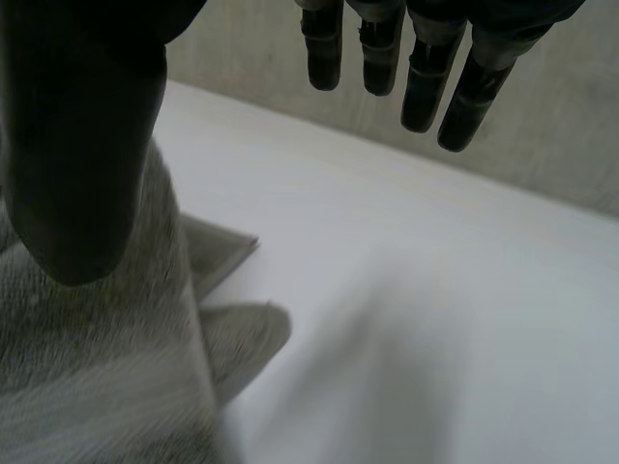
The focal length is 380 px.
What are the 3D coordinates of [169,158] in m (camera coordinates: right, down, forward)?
(-0.179, -0.093, 0.500)

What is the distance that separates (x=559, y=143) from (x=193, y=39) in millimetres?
738

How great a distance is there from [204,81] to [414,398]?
32.05 inches

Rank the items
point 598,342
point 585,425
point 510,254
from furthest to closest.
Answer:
point 510,254 > point 598,342 > point 585,425

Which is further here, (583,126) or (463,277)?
(583,126)

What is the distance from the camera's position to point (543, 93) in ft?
1.76

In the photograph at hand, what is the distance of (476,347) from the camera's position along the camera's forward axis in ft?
0.95

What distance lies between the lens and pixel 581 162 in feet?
1.79

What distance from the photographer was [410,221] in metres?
0.44

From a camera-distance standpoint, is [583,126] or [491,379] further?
[583,126]

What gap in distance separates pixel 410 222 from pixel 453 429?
244 millimetres

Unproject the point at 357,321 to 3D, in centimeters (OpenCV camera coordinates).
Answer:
(4.0, 7.3, 30.0)

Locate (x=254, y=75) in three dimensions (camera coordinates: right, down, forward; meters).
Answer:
(-0.106, -0.316, 0.784)

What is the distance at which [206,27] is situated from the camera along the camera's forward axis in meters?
0.80

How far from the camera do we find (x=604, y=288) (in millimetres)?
381

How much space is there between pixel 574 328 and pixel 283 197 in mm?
312

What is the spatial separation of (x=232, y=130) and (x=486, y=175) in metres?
0.42

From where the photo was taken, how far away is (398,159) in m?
0.63

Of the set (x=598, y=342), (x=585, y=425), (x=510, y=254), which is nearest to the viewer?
(x=585, y=425)

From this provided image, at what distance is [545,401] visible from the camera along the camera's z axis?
0.25 meters

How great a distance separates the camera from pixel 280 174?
1.666ft

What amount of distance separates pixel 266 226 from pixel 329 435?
0.21 meters

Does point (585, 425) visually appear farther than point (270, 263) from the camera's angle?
No
